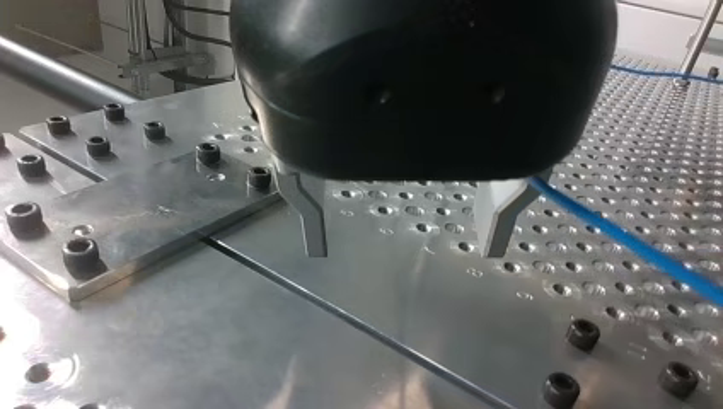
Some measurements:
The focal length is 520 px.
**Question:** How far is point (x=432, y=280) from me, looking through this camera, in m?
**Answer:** 0.192 metres

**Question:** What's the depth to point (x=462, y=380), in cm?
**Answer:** 15.2 centimetres

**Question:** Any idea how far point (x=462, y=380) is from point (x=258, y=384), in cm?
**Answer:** 5.9 centimetres

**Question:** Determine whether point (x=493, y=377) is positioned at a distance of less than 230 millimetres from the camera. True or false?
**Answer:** True

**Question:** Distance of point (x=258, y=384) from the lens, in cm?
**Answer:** 14.0 centimetres

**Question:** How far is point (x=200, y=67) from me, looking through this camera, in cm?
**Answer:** 207.4 centimetres

